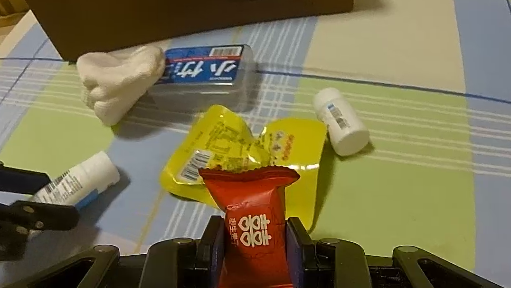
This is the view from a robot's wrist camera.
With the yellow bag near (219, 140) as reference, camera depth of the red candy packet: closer.
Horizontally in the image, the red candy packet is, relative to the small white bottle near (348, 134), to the left.
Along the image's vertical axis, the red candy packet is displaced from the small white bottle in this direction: down.
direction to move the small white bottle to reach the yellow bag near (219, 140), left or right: left
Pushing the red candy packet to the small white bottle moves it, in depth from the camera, farther
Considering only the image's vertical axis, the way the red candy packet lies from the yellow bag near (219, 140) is down.
